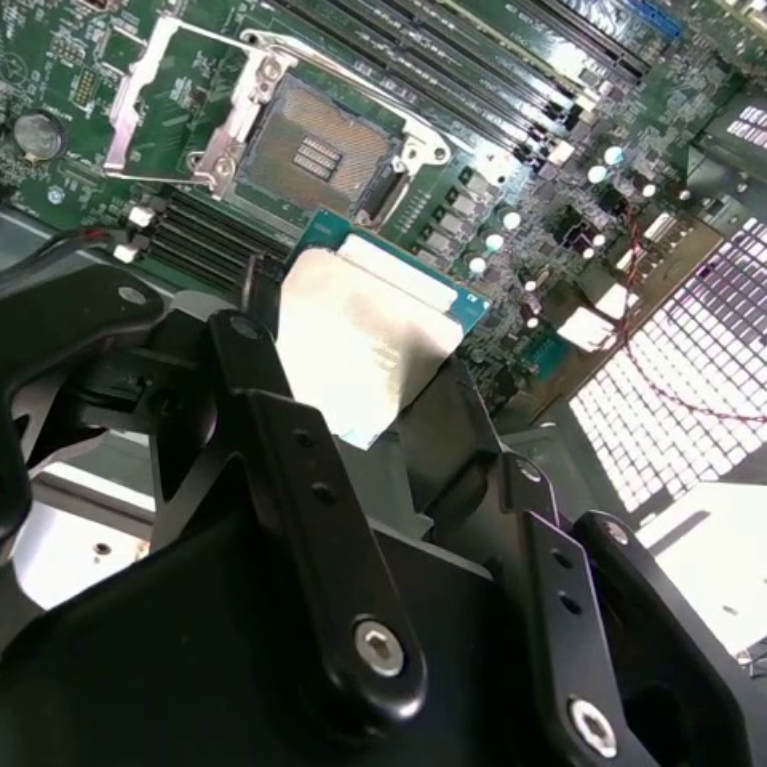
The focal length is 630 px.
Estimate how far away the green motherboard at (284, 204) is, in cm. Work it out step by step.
Actual span ≈ 31.5 cm
Opposite edges: (15, 204), (695, 204)
Span in pixels = 695 - 15 = 680 px
Distance from the camera = focal length * actual span / span in pixels = 630 * 31.5 / 680 = 29.2 cm
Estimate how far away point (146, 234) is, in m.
0.291
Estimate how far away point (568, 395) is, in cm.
31.6
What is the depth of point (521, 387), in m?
0.335
